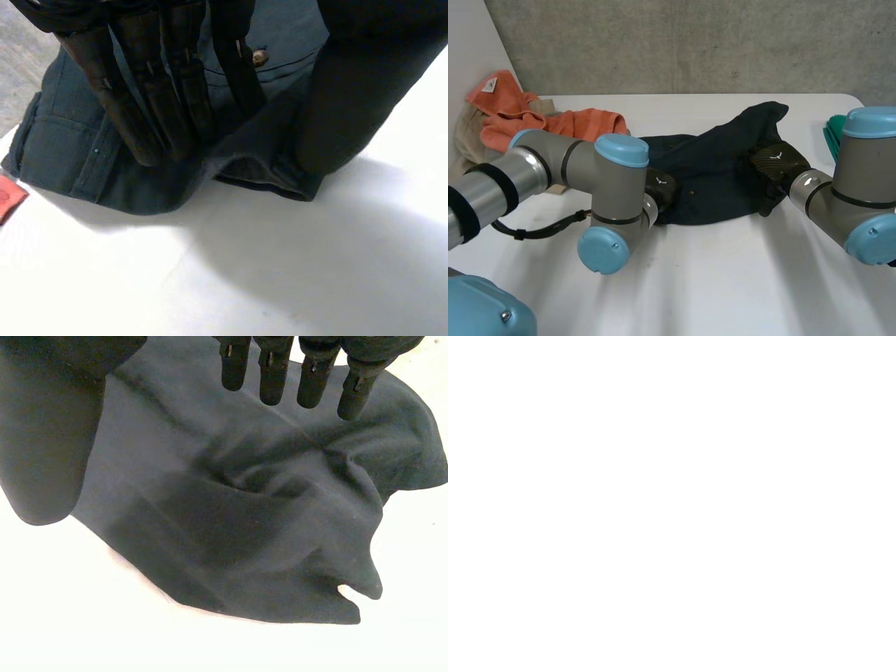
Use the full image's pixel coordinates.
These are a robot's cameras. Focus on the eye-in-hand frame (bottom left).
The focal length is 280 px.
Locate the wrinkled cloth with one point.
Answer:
[245, 510]

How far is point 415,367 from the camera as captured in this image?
19.20 inches
